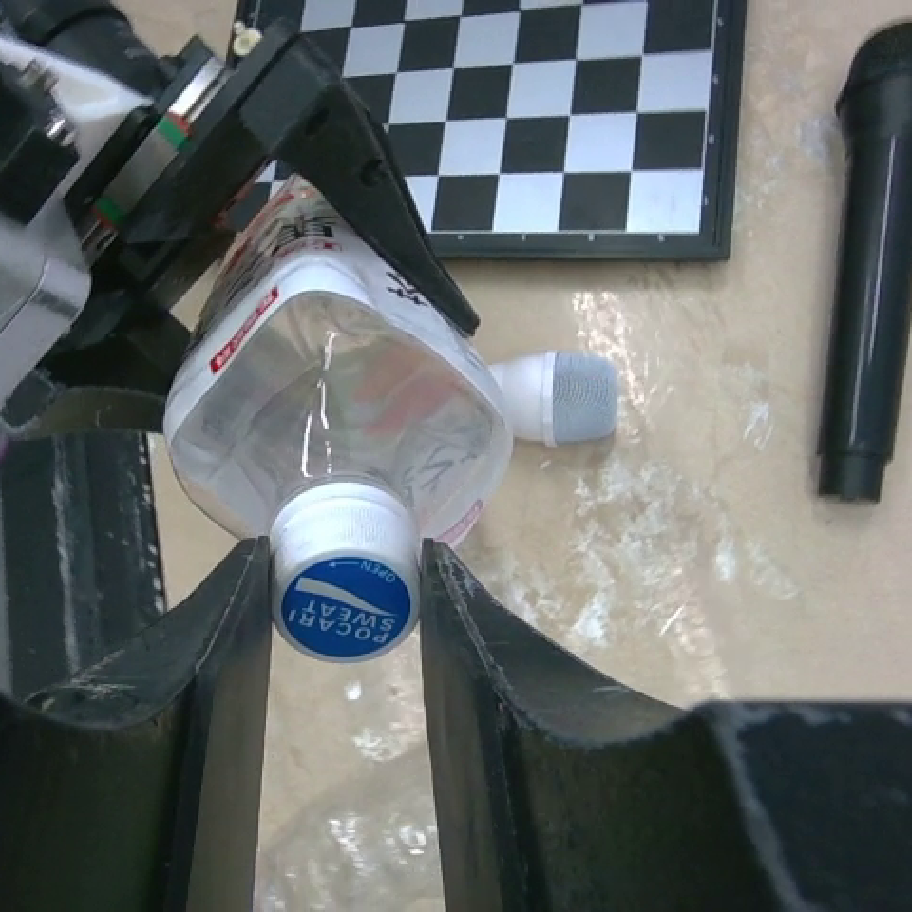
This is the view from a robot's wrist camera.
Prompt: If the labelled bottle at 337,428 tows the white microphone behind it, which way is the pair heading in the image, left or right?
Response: Left.

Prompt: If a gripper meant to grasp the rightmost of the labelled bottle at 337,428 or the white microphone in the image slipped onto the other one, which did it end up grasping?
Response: The labelled bottle.

